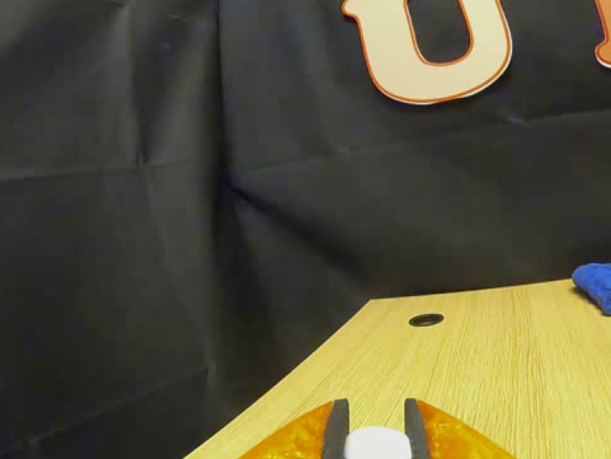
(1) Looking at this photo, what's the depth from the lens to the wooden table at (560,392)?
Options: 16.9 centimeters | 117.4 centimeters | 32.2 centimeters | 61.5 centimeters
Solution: 32.2 centimeters
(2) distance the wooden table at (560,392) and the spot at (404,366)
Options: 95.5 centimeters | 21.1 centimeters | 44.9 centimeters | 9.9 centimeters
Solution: 21.1 centimeters
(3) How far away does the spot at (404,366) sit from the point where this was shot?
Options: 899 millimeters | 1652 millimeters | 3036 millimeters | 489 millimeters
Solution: 489 millimeters
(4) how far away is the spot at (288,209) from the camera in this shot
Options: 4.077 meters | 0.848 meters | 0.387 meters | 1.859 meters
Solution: 0.848 meters
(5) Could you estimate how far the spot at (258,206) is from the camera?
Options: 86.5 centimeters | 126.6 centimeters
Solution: 86.5 centimeters
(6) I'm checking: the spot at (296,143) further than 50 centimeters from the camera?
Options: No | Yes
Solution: Yes
